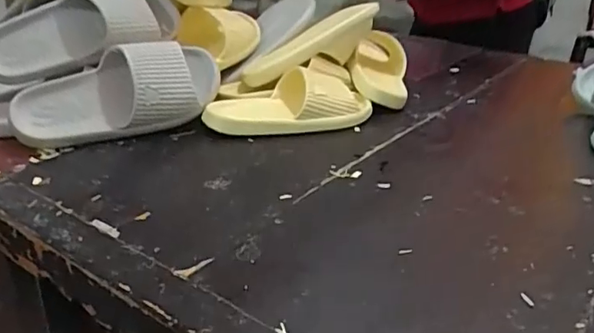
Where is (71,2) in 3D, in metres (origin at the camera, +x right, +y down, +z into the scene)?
(-0.324, -0.234, 0.775)

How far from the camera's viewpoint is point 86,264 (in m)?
0.46

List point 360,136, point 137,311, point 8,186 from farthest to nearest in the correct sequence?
point 360,136 > point 8,186 > point 137,311

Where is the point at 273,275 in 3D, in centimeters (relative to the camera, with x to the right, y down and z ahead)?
(-2.0, 9.2, 45.5)

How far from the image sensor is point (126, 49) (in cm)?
67.5

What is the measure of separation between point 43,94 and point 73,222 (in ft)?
0.83

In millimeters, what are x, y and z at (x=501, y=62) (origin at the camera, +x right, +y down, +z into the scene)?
(402, -204, 1083)

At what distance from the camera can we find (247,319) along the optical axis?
0.40 meters

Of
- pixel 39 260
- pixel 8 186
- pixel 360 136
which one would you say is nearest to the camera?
pixel 39 260

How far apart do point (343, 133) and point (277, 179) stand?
0.615 feet

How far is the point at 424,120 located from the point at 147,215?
45.6 cm

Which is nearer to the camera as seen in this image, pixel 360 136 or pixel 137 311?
pixel 137 311

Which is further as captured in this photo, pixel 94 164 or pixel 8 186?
pixel 94 164

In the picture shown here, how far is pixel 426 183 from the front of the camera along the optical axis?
0.59 metres

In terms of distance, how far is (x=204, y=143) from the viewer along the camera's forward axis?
0.72 m

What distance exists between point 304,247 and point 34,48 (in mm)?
515

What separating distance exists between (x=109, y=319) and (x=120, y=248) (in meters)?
0.06

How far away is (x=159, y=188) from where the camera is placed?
57.8 centimetres

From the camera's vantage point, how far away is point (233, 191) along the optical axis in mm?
581

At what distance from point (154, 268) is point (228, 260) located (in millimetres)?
63

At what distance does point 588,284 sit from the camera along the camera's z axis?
1.462 ft

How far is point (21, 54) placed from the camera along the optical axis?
74.7 cm

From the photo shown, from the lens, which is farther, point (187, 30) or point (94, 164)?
point (187, 30)
